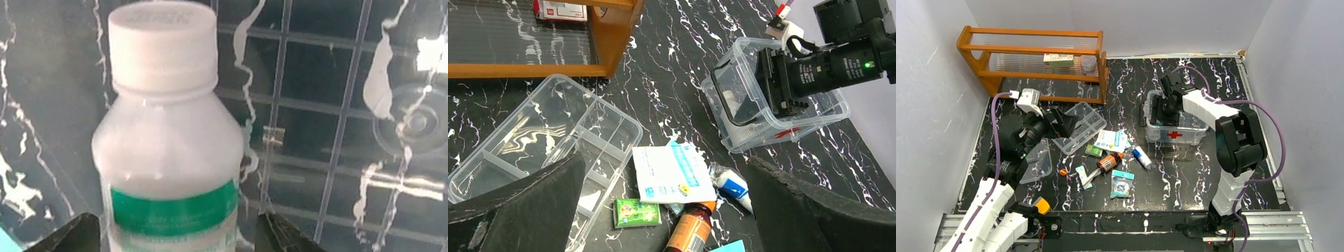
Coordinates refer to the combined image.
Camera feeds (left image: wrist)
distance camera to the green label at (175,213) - 130 mm
